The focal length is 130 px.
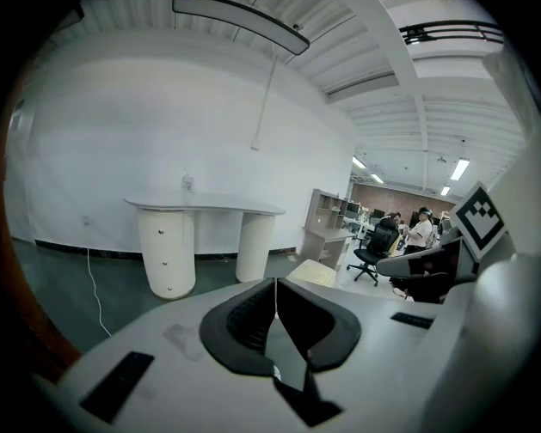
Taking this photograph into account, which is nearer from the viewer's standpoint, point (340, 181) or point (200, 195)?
point (200, 195)

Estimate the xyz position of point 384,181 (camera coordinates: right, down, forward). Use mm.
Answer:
(4757, -1452, 4324)

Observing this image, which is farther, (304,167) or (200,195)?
(304,167)

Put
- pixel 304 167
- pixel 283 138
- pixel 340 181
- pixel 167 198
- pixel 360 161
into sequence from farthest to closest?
pixel 360 161 > pixel 340 181 > pixel 304 167 > pixel 283 138 > pixel 167 198

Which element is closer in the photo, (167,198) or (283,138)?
(167,198)

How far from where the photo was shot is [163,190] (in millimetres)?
950

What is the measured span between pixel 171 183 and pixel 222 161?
19.90 inches

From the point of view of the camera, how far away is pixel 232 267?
133.8 cm

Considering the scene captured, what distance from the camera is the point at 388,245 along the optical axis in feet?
5.74

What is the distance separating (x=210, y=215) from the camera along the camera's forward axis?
4.012 ft

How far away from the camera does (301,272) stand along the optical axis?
0.80 m

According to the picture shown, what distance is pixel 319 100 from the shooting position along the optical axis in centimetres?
141.7

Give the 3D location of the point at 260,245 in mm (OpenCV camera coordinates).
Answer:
(-84, 236, 1048)

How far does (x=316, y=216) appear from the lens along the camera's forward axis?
2023mm

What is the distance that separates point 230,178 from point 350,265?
2.50 m

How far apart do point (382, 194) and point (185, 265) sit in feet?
22.45

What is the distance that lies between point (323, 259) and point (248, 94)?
8.827 ft

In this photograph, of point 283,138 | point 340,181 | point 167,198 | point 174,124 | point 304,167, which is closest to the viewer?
point 167,198

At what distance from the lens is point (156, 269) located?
0.65 meters

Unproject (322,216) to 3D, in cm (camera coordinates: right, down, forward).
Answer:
(87.7, -0.6, 208.8)

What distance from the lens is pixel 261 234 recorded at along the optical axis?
1022mm

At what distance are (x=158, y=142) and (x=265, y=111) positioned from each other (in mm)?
1080

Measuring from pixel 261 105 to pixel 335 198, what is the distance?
1.67 m
